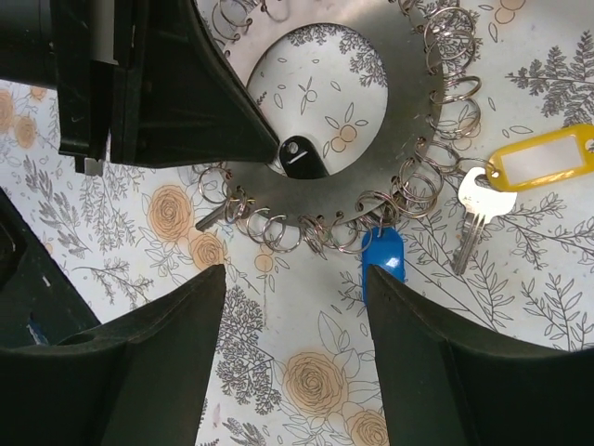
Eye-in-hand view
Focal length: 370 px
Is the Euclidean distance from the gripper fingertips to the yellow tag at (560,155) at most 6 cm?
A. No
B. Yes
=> A
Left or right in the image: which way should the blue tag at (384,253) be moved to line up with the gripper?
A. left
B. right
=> A
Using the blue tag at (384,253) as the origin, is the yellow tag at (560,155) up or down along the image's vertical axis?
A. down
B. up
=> B
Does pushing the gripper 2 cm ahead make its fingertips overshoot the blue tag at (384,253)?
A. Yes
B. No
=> B
